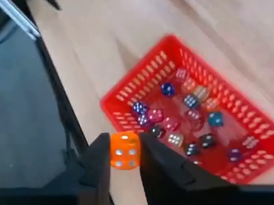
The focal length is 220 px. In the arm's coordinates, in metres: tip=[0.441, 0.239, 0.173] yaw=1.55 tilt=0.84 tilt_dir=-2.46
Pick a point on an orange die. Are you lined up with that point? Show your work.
Orange die: pixel (125, 149)
Going straight down, the gripper lands at: (126, 140)
Gap right in the picture ≈ 0.005 m
Gap up in the picture ≈ -0.005 m
Picture right, in the arm's axes = (cos(yaw), sin(yaw)) = (cos(1.55), sin(1.55)) = (0.021, 1.000)
Picture up, in the arm's axes = (-sin(yaw), cos(yaw)) = (-1.000, 0.021)
Move = gap right × picture right + gap up × picture up = 0.005 × (0.021, 1.000) + (-0.005) × (-1.000, 0.021) = (0.005, 0.005) m
New position = tip + move = (0.441, 0.239) + (0.005, 0.005) = (0.446, 0.244) m
Distance to move = √(0.005² + 0.005²) = 0.007 m
Lined up (within 0.02 m)? 0.007 < 0.02, so yes
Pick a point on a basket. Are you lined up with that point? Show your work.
Basket: pixel (201, 117)
Going straight down, the gripper lands at: (126, 140)
Gap right in the picture ≈ 0.001 m
Gap up in the picture ≈ 0.036 m
Picture right, in the arm's axes = (cos(yaw), sin(yaw)) = (cos(1.55), sin(1.55)) = (0.021, 1.000)
Picture up, in the arm's axes = (-sin(yaw), cos(yaw)) = (-1.000, 0.021)
Move = gap right × picture right + gap up × picture up = 0.001 × (0.021, 1.000) + 0.036 × (-1.000, 0.021) = (-0.036, 0.002) m
New position = tip + move = (0.441, 0.239) + (-0.036, 0.002) = (0.405, 0.241) m
Distance to move = √((-0.036)² + 0.002²) = 0.036 m
Lined up (within 0.02 m)? 0.036 ≥ 0.02, so no
